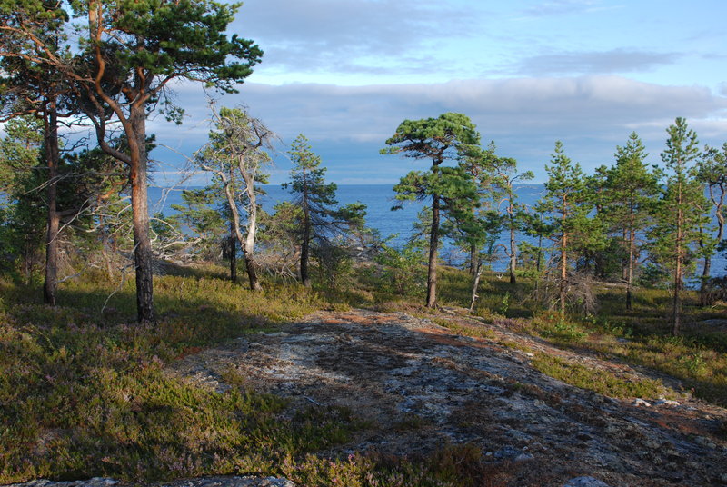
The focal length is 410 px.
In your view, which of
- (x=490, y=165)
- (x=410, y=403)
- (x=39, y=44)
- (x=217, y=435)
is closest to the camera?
(x=217, y=435)

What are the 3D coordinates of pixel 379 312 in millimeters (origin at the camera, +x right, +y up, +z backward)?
(807, -3484, -21031)

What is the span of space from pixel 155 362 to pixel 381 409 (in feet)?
18.6

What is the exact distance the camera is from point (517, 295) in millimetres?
33375

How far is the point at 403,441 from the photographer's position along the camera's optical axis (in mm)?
6637

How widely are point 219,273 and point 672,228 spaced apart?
28.4m

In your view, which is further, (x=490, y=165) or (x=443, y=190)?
(x=490, y=165)

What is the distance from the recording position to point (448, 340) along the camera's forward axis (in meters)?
15.0

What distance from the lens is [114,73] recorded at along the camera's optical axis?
1277 cm

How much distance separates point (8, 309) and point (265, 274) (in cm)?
1589

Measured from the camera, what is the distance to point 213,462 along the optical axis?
5.93m

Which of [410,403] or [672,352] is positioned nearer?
[410,403]

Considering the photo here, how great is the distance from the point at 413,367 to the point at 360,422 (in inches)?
153

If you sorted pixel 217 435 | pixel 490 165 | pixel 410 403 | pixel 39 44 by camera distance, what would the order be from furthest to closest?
pixel 490 165 → pixel 39 44 → pixel 410 403 → pixel 217 435

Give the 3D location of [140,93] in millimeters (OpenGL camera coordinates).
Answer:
(-6754, 4553, -12539)

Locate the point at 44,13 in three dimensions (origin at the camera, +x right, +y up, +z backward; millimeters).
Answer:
(-8195, 5927, -10656)

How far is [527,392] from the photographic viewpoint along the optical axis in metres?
9.61

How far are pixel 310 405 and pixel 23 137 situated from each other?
81.7 ft

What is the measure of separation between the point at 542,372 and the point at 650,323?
18.3 m

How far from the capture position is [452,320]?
2070cm

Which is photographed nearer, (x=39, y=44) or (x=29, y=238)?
(x=39, y=44)

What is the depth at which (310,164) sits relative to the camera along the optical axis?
24.9m

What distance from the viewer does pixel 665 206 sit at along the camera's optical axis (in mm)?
22359
